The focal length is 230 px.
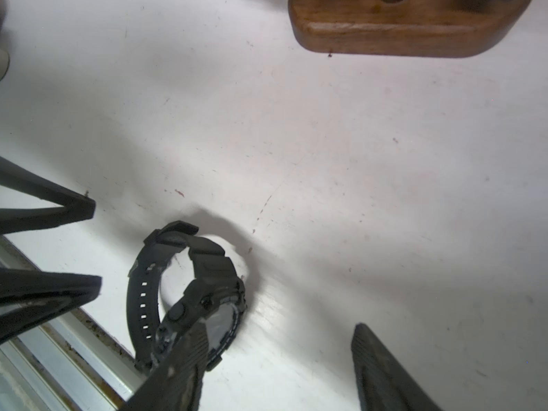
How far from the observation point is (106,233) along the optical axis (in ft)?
0.64

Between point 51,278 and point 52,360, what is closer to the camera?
point 51,278

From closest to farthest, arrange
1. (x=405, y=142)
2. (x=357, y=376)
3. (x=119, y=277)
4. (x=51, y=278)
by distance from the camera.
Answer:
(x=357, y=376) → (x=51, y=278) → (x=405, y=142) → (x=119, y=277)

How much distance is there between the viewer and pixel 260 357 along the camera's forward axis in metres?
0.15

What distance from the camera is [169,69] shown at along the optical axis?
0.648 ft

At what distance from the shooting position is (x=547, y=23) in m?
0.13

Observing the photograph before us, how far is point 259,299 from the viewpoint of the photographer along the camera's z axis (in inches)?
5.98

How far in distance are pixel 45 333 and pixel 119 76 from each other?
22.2cm

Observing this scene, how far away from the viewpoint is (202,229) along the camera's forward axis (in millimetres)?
170

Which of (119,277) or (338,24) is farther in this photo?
(119,277)

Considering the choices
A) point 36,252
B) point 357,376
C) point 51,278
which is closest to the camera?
point 357,376

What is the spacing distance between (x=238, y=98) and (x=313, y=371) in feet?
0.58

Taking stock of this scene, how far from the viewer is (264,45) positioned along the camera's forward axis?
0.570 feet

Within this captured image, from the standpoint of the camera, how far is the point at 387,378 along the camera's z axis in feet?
0.22

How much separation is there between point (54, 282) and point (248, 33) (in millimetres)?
192

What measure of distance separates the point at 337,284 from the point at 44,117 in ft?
1.04

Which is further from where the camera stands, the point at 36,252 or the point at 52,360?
the point at 36,252

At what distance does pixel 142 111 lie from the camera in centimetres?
20.1

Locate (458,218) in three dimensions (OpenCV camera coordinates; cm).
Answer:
(10.1, 0.7, 12.5)

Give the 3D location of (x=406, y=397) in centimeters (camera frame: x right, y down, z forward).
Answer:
(3.4, 4.6, 6.0)

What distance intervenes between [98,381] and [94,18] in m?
0.31

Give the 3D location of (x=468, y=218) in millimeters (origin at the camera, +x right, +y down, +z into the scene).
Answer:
(105, 7, 124)

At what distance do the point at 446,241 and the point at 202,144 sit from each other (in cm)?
17.0
